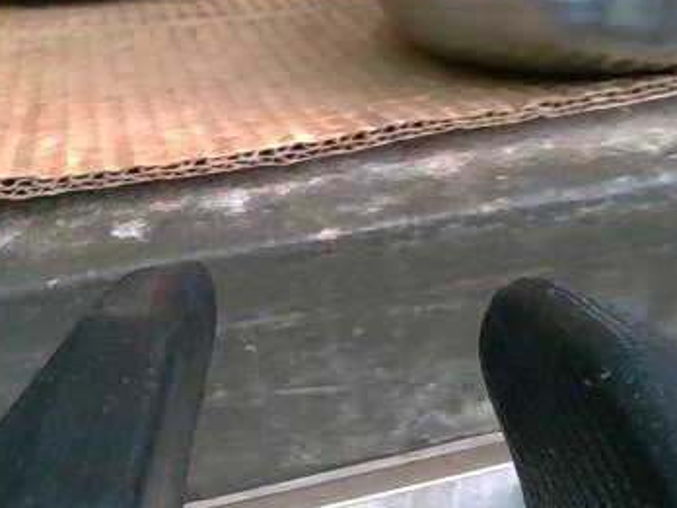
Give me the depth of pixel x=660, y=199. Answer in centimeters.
19.6
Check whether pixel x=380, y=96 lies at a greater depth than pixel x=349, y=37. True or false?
False
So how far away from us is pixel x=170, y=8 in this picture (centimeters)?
33.1
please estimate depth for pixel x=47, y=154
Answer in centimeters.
19.1
